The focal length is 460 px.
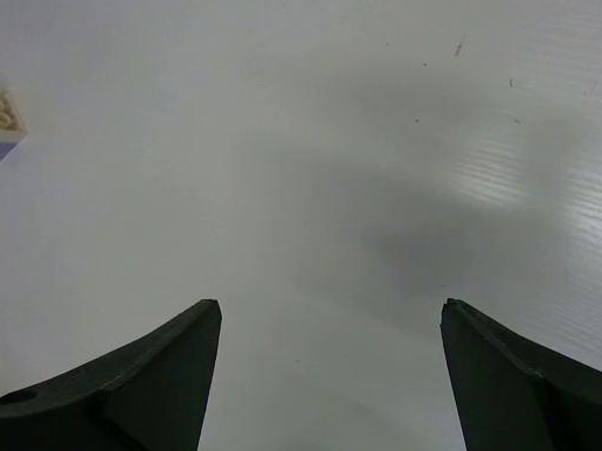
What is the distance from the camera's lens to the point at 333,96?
1.048 feet

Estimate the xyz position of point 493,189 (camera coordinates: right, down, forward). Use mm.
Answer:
(119, -22, 276)

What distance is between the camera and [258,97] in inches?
13.63

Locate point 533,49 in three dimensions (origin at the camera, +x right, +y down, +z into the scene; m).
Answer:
(0.135, -0.103, 0.260)

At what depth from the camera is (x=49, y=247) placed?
1.545 feet

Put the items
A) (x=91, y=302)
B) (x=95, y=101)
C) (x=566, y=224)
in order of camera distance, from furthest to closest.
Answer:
1. (x=91, y=302)
2. (x=95, y=101)
3. (x=566, y=224)

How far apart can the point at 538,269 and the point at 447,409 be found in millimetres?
114

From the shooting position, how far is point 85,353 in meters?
0.464

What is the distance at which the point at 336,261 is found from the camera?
0.330 meters

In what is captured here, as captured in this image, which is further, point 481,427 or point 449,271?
point 449,271

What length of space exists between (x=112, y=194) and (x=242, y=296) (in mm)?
157

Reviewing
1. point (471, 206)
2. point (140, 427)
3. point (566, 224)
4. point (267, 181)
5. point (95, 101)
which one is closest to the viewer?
point (140, 427)

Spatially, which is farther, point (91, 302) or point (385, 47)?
point (91, 302)

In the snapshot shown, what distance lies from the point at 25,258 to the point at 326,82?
0.370 meters

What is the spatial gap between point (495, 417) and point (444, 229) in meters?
0.206

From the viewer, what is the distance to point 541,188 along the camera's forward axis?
264 millimetres

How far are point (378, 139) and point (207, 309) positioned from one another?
0.669 feet

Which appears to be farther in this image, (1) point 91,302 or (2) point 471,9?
(1) point 91,302

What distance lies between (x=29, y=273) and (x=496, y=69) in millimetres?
474

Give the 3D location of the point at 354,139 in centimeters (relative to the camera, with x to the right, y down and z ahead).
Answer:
(3.7, -5.9, 31.5)

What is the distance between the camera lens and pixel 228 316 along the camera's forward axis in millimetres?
380

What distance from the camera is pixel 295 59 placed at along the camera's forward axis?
0.330m

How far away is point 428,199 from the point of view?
29.6 cm
